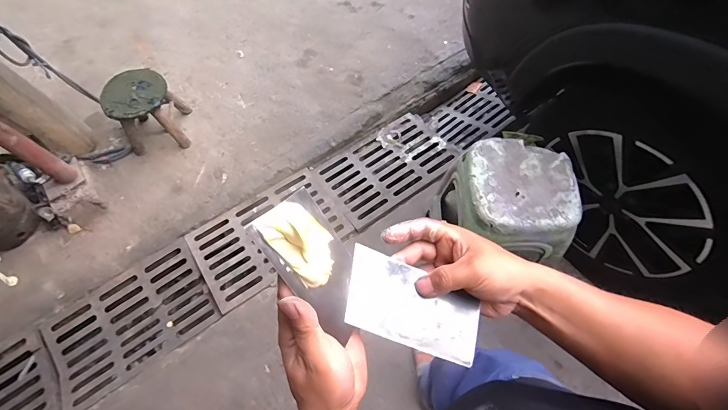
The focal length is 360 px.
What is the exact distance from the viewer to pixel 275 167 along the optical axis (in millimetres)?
1724

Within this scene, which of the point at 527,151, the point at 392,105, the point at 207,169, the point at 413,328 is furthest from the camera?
the point at 392,105

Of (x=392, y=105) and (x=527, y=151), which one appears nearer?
(x=527, y=151)

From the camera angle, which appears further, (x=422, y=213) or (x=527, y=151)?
(x=422, y=213)

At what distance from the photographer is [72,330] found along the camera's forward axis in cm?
145.2

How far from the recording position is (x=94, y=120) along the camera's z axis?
1816 mm

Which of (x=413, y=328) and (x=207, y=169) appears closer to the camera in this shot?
(x=413, y=328)

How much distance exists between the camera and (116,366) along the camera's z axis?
56.31 inches

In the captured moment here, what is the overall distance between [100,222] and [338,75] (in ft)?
4.413

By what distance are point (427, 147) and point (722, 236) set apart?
1.110 metres

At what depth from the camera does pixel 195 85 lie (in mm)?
1987

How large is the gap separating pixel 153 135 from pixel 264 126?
1.785 feet

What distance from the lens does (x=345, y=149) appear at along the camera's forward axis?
1.812 meters

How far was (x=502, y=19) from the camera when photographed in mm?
1307

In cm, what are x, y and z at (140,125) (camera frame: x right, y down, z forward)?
(-112.2, -40.0, 183.0)

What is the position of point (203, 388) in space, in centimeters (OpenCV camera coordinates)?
(-55.1, 63.0, 125.3)

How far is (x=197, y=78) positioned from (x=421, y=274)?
2056 millimetres

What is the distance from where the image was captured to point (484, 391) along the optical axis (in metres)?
0.417

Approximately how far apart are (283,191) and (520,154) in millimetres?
1041

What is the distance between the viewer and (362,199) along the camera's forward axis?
1662 mm

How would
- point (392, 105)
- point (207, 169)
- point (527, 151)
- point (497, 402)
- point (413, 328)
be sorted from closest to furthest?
1. point (413, 328)
2. point (497, 402)
3. point (527, 151)
4. point (207, 169)
5. point (392, 105)

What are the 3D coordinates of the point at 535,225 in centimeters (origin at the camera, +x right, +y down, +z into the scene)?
(44.8, 5.3, 95.4)

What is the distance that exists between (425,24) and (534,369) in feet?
6.904
